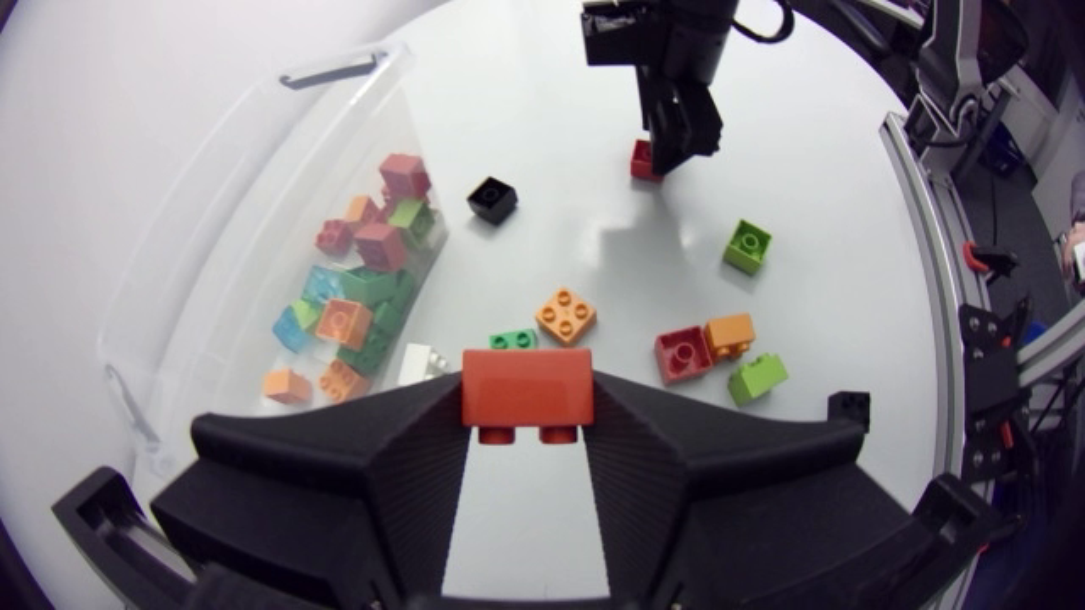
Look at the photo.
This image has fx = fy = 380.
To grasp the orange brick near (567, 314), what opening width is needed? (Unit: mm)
Around 32 millimetres.
